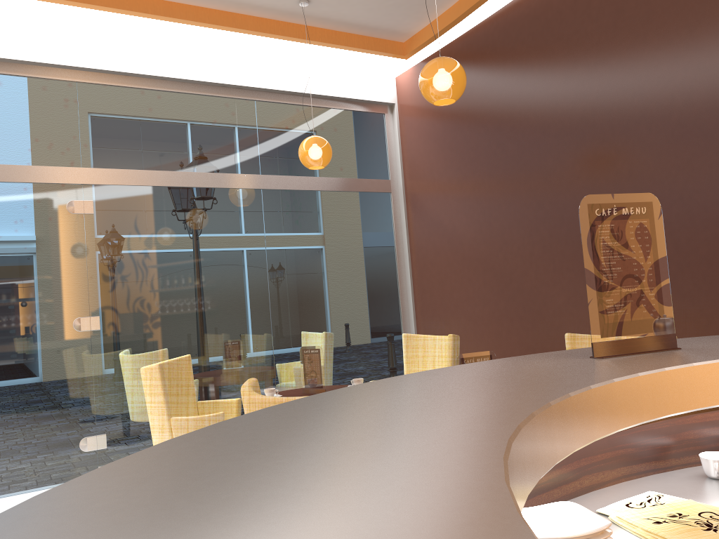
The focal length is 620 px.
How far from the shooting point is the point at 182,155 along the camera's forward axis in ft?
19.1

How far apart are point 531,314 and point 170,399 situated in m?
3.03

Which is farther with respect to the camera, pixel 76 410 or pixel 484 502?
pixel 76 410

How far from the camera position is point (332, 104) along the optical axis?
6.68 meters

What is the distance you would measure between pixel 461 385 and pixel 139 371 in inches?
187

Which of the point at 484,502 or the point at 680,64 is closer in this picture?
the point at 484,502

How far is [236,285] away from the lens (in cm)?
597

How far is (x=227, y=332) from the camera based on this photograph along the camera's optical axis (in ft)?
19.3

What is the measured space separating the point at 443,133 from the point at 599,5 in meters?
2.08

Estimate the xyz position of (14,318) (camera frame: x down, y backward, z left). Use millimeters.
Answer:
(398, -5003, 2773)

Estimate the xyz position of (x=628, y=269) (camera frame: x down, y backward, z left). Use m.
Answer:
(0.00, -1.61, -0.70)

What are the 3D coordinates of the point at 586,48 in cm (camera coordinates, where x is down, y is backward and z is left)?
(-166, -468, -171)

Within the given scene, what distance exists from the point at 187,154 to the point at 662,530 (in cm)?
541

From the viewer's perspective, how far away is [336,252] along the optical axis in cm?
655

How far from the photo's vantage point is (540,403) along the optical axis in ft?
3.26

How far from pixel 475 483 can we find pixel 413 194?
20.7 feet

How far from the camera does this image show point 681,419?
5.01 feet

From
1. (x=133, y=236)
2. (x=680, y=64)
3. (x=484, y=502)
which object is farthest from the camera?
(x=133, y=236)

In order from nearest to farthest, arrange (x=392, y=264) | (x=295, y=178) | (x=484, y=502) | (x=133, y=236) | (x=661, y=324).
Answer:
(x=484, y=502)
(x=661, y=324)
(x=133, y=236)
(x=295, y=178)
(x=392, y=264)

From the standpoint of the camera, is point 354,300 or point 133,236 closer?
point 133,236

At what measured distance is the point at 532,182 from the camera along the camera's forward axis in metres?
5.28

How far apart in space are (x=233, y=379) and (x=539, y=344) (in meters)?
2.81

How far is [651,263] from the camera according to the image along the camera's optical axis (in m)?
1.63
